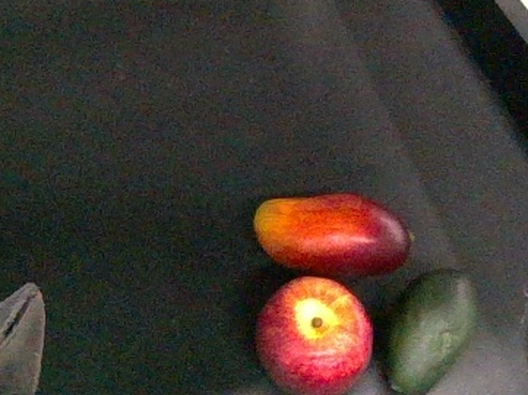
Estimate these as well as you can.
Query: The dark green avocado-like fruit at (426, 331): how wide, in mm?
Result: 54
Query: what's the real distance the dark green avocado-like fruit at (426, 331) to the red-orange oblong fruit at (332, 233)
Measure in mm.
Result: 99
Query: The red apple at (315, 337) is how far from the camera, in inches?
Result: 15.2
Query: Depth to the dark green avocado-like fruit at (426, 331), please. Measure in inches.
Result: 16.0
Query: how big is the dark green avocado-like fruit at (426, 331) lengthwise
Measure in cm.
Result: 9.8
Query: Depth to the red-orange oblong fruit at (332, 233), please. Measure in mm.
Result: 453
